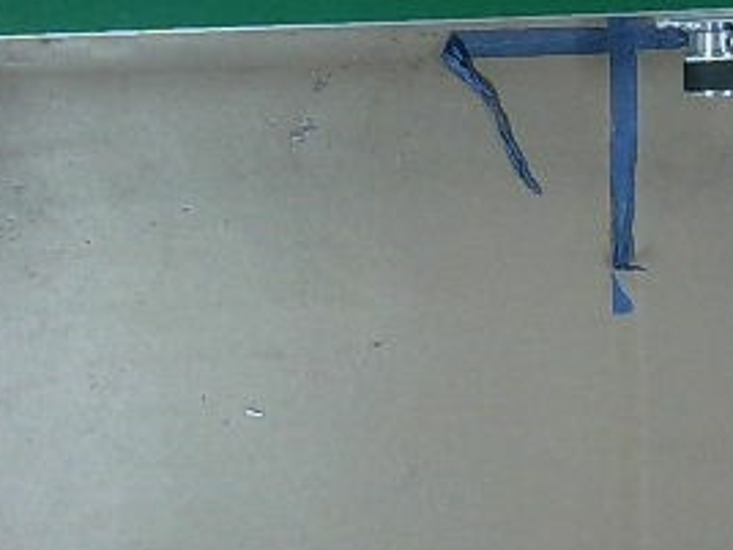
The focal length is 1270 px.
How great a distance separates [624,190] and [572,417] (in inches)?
3.42

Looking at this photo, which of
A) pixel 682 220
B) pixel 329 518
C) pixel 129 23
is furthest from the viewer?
pixel 329 518

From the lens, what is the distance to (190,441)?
1.591 ft

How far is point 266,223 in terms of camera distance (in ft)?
1.534

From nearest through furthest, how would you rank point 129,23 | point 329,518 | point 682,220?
point 129,23 < point 682,220 < point 329,518

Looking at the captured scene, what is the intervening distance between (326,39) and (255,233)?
0.075 m

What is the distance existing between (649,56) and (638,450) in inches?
5.76

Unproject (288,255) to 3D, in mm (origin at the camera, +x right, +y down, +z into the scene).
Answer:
(-28, -7, 469)

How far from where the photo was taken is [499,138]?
456mm

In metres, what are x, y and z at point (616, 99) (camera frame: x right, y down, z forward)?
(0.090, -0.063, 0.450)

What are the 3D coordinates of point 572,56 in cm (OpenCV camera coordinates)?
(7.4, -7.8, 44.8)

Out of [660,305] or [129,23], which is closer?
[129,23]

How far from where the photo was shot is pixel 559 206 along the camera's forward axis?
459mm

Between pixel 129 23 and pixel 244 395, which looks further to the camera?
pixel 244 395

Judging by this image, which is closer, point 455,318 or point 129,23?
point 129,23

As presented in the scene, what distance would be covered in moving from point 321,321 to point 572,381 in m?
0.096

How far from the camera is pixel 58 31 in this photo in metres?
0.390

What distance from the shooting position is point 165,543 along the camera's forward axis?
1.616ft

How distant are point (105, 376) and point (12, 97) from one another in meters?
0.107

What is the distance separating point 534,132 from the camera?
0.454m

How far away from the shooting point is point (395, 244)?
18.34 inches

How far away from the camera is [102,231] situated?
472 millimetres

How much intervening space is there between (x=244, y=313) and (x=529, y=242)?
10.8 centimetres
